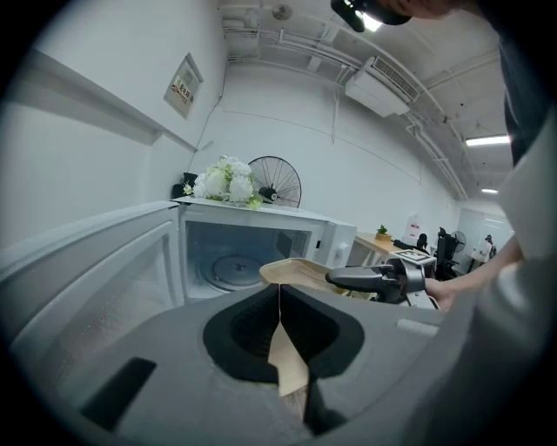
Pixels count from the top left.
what's the real distance the spot at [207, 151] to the spot at [311, 219]
In meters, please. Number only.
1.83
what's the real distance the spot at [186, 300] to the spot at [304, 125]
In meters, please. Number only.
2.19
what's the real distance the spot at [245, 137] to the spot at [197, 144]
In meters, please. Number only.
0.64
Does the spot at [245, 137] appear deeper in the image than the spot at [186, 300]? Answer yes or no.
Yes.
